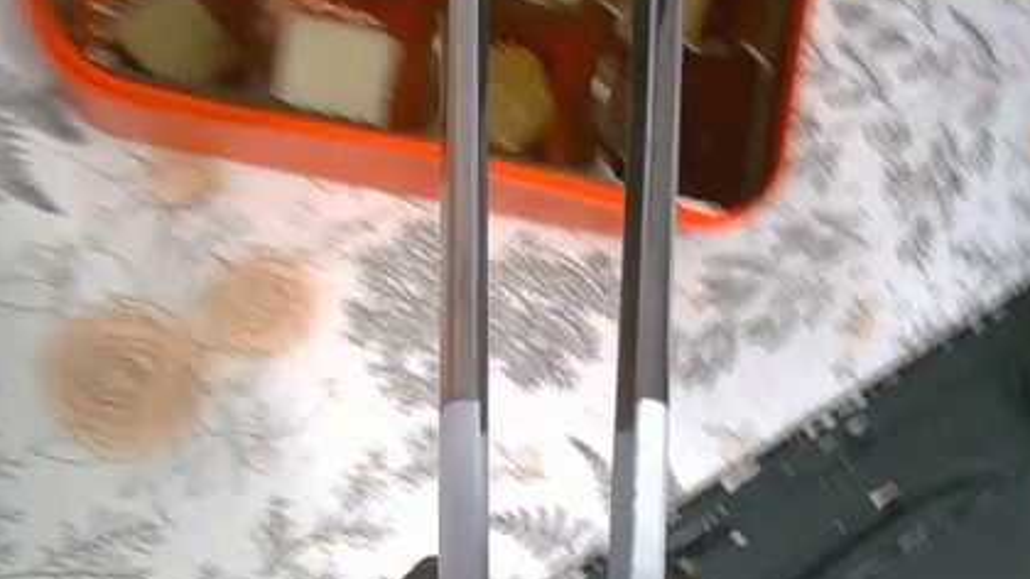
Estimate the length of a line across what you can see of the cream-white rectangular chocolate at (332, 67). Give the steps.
Actual size ≈ 3.0 cm
Opposite edges: (275, 56), (393, 79)
Apparent size = sqrt((393 - 275)^2 + (79 - 56)^2) = 120 px
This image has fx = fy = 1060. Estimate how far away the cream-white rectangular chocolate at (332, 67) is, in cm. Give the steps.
Depth = focal length * actual size / apparent size = 1060 * 3.0 / 120 = 26.5 cm
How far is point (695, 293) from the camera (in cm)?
34.0
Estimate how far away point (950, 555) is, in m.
0.389
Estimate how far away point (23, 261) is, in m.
0.267
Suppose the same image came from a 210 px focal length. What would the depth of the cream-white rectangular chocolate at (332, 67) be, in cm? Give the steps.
Depth = focal length * actual size / apparent size = 210 * 3.0 / 120 = 5.2 cm
